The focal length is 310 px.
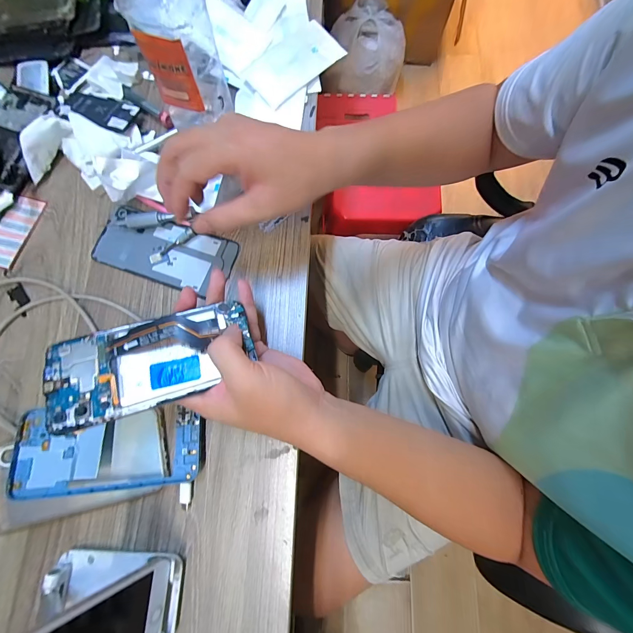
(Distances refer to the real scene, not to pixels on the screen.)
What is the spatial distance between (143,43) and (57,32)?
273 millimetres

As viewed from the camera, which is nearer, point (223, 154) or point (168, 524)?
point (223, 154)

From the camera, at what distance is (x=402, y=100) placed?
1351 millimetres

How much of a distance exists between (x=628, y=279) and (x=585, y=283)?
29 mm

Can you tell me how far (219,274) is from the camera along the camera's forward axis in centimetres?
27.4

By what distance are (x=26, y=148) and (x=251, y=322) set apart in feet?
1.08

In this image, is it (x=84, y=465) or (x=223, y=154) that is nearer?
(x=223, y=154)

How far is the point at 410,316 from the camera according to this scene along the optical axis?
0.47 metres

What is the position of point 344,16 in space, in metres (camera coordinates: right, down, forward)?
(0.100, -1.061, 1.083)

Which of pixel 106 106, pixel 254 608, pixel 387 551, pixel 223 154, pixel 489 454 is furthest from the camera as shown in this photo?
pixel 387 551

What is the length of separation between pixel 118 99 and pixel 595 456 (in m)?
0.59

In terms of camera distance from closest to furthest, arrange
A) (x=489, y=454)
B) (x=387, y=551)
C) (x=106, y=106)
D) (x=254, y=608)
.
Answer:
(x=254, y=608), (x=489, y=454), (x=106, y=106), (x=387, y=551)

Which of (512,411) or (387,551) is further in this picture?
(387,551)

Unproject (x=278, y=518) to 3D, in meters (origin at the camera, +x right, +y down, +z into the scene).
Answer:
(-0.034, 0.182, 0.276)

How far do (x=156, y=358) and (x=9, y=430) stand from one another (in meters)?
0.19

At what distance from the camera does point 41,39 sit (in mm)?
392

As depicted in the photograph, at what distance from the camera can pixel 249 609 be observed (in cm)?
25.9

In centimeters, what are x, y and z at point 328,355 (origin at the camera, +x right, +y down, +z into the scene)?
(3.9, 12.7, 99.6)

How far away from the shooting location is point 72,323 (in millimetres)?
321

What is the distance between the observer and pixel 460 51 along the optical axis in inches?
50.75

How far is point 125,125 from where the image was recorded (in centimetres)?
36.0

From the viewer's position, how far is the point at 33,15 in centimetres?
38.5

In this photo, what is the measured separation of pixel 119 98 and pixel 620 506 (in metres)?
0.62
